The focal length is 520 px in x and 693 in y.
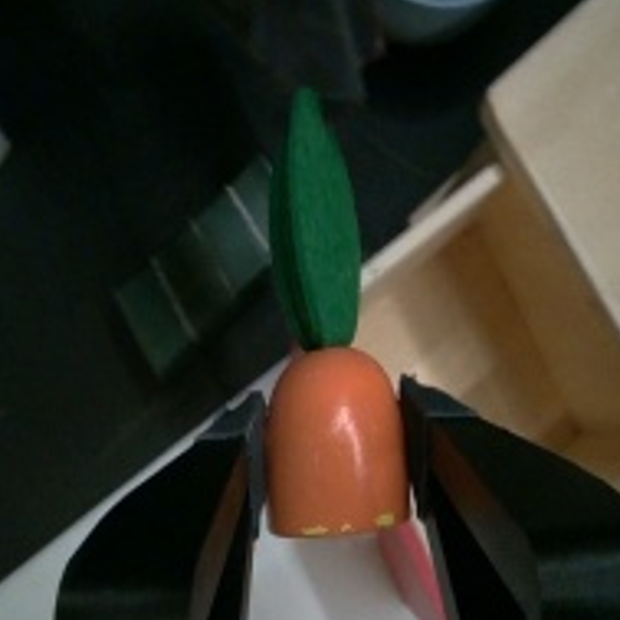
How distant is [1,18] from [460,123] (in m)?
0.261

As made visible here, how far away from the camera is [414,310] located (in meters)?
0.270

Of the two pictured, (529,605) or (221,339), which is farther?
(221,339)

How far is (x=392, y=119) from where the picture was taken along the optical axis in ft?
0.966

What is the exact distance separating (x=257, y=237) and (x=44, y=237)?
0.117 meters

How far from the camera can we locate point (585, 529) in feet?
0.244

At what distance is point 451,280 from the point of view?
274 millimetres

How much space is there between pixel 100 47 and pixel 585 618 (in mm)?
306

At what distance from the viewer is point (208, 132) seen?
0.286m

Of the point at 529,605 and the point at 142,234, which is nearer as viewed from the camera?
the point at 529,605

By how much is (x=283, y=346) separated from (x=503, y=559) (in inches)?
7.57

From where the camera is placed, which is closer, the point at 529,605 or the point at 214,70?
the point at 529,605

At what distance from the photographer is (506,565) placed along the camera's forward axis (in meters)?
0.080

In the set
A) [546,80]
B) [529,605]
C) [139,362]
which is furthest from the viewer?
[139,362]

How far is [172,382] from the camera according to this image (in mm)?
260

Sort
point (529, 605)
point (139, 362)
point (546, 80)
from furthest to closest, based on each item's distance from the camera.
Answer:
point (139, 362)
point (546, 80)
point (529, 605)

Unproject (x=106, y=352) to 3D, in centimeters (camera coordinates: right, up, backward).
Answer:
(-10.3, -1.6, -26.0)

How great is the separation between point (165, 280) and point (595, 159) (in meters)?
0.179

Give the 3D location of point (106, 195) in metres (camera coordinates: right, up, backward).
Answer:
(-0.108, 0.046, -0.275)

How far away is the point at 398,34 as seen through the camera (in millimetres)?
275

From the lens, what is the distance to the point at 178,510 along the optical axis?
84 mm

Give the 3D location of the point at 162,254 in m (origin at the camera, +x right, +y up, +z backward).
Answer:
(-0.068, 0.019, -0.238)

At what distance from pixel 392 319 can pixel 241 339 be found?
0.257ft
